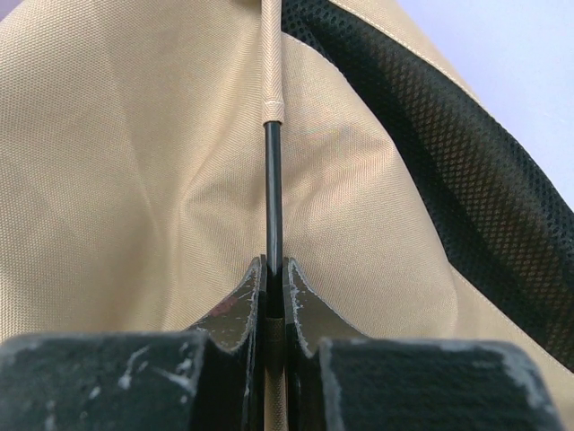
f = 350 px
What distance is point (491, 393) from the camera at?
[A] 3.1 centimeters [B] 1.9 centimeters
[A]
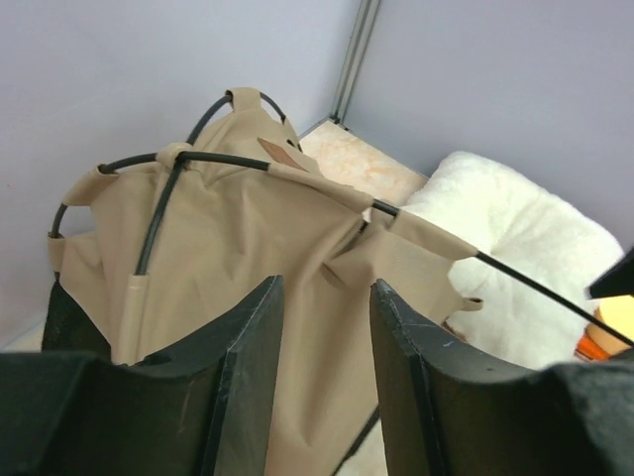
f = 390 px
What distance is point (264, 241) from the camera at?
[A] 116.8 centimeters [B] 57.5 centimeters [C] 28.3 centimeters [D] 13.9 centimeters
[C]
